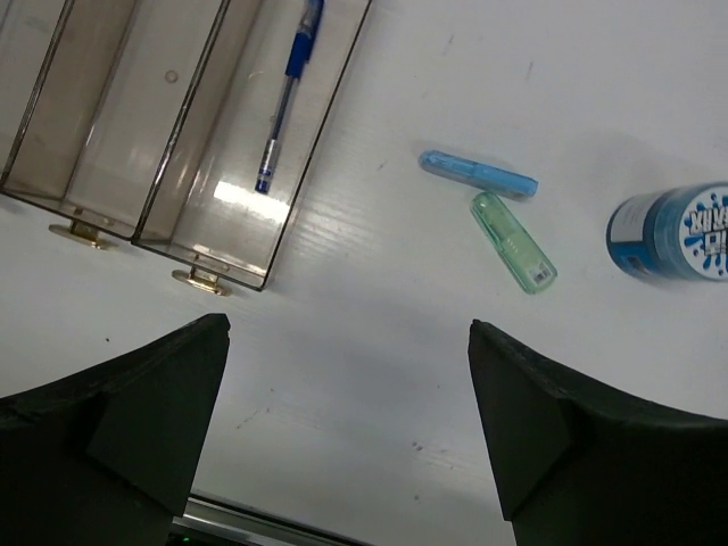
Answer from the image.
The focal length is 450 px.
Let me check the distance from the surface at (451,214) to the surface at (454,446). I need it in cm.
=> 18 centimetres
Give the depth of the surface at (518,137) relative to the camera. I need it in cm.
=> 33 centimetres
Estimate the camera's range to the surface at (427,47). I need it in cm.
=> 33 centimetres
Is the distance from the camera to the surface at (427,330) smaller than the distance from the camera to the surface at (582,519)?
=> No
Estimate depth: the surface at (213,222). I need it in cm.
=> 32 centimetres
Distance of the surface at (451,214) from the lens? I need it in cm.
=> 33 centimetres
how far away is the surface at (427,330) from the surface at (582,519)
I need it in cm.
=> 26 centimetres
